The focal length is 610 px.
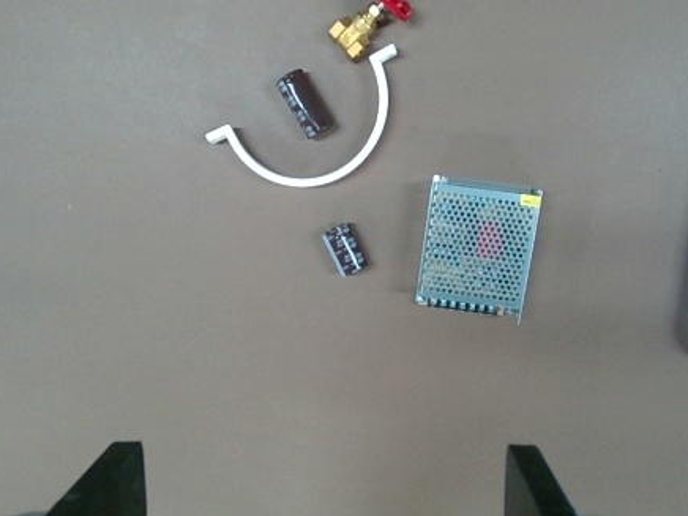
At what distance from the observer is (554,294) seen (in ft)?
2.002

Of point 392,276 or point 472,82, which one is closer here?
point 472,82

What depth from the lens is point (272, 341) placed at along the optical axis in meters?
0.642

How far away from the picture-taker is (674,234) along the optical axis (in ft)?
1.934

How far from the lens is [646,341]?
61.2 cm

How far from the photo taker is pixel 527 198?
55.5 centimetres

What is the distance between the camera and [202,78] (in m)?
0.597

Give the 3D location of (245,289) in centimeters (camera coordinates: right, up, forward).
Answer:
(-10.1, -3.2, 63.4)

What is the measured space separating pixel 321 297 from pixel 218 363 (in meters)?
0.132

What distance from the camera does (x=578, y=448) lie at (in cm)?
63.9

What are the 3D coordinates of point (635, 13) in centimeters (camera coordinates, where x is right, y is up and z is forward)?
(27.2, 22.8, 55.4)

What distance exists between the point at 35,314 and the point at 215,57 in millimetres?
332

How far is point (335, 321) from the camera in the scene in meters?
0.633

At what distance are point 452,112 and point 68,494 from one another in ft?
1.708

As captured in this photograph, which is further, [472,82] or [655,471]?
[655,471]

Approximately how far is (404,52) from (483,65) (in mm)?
76

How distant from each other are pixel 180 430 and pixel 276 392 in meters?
0.116

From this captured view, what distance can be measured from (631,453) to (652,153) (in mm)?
312

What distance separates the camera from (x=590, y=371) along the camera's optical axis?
62.2cm

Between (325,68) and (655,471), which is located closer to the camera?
(325,68)

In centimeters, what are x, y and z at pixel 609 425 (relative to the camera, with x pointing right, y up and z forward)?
(27.8, -17.5, 63.1)
